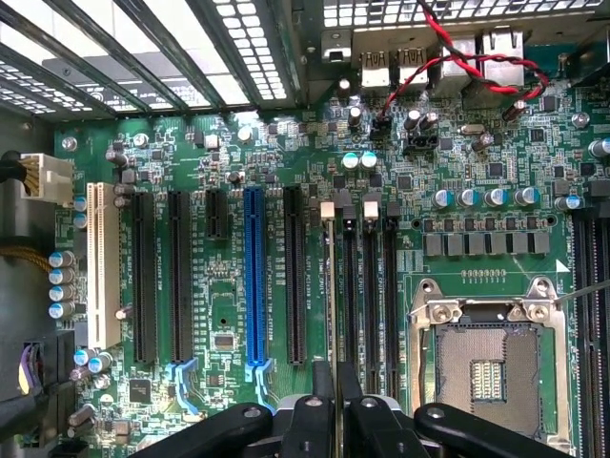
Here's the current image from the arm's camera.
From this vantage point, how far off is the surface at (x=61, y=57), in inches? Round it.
Depth: 6 in.
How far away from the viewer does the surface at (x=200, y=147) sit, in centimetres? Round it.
Roughly 20 cm.
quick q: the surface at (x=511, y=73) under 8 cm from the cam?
nope
